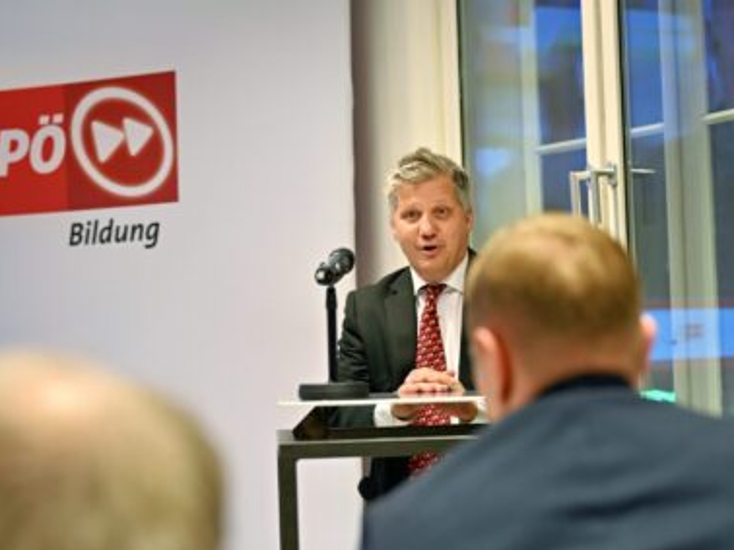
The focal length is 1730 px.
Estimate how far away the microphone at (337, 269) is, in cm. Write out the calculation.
Edge pixels: (352, 250), (318, 284)
Actual size across the view ≈ 9.2 cm
Size in the image = √((352 - 318)² + (284 - 250)²) = 48 px
Depth = focal length · actual size / size in the image = 1730 · 9.2 / 48 = 331.6 cm
